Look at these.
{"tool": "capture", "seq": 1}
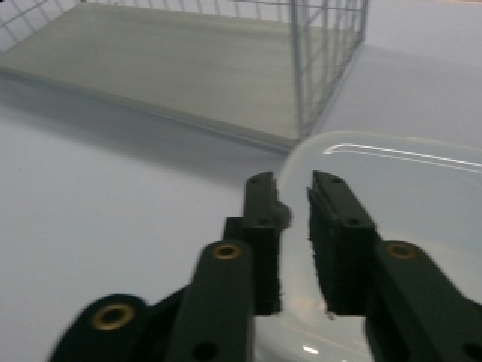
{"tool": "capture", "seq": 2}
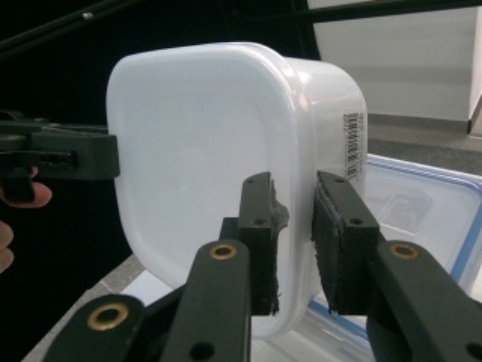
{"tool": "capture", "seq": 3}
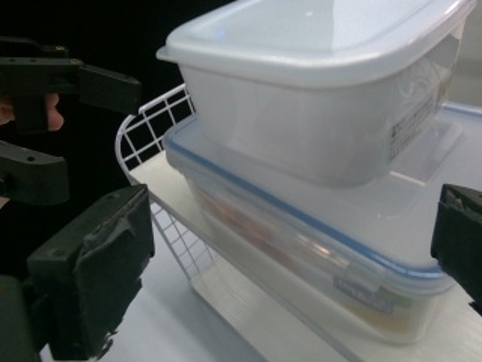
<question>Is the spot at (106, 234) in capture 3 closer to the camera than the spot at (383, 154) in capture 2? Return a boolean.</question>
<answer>true</answer>
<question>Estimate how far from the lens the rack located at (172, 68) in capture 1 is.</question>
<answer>about 31.8 centimetres</answer>
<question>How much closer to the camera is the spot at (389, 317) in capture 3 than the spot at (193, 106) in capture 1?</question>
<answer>13.1 centimetres</answer>
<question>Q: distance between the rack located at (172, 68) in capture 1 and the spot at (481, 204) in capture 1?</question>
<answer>about 27.6 centimetres</answer>
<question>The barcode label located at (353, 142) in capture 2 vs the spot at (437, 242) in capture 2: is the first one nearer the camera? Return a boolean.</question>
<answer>true</answer>
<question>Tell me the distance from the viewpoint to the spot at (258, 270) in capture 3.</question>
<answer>about 20.9 centimetres</answer>
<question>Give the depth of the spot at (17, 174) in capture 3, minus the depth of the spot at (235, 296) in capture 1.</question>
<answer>7.9 centimetres</answer>
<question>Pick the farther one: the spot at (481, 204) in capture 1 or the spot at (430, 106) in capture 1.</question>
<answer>the spot at (430, 106) in capture 1</answer>
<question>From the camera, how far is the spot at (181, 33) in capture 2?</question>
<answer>about 122.1 centimetres</answer>
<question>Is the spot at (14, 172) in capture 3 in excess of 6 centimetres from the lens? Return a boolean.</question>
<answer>true</answer>
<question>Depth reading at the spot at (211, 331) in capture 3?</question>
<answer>about 40.0 centimetres</answer>
